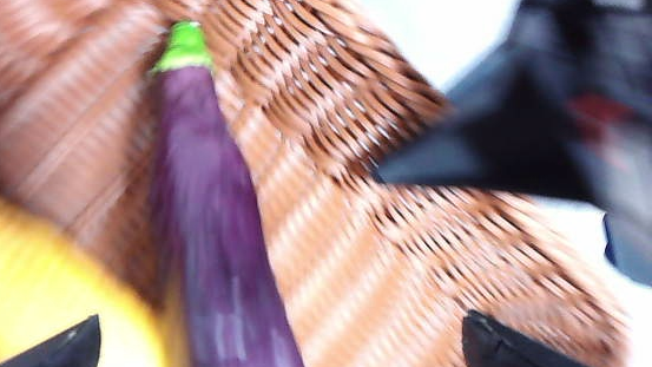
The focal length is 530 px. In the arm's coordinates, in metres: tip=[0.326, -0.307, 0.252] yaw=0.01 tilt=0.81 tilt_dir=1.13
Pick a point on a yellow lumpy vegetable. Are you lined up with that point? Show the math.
Yellow lumpy vegetable: at (40, 329)
Spot straight below the gripper: (217, 354)
Offset right in the picture ≈ -0.055 m
Offset up in the picture ≈ 0.009 m
Picture right, in the arm's axes = (cos(yaw), sin(yaw)) = (cos(0.01), sin(0.01)) = (1.000, 0.010)
Picture up, in the arm's axes = (-sin(yaw), cos(yaw)) = (-0.010, 1.000)
Move = offset right × picture right + offset up × picture up = -0.055 × (1.000, 0.010) + 0.009 × (-0.010, 1.000) = (-0.055, 0.008) m
Goal = tip + move = (0.326, -0.307) + (-0.055, 0.008) = (0.271, -0.299) m
Distance to move = √((-0.055)² + 0.008²) = 0.056 m
Lined up (within 0.02 m)? 0.056 ≥ 0.02, so no
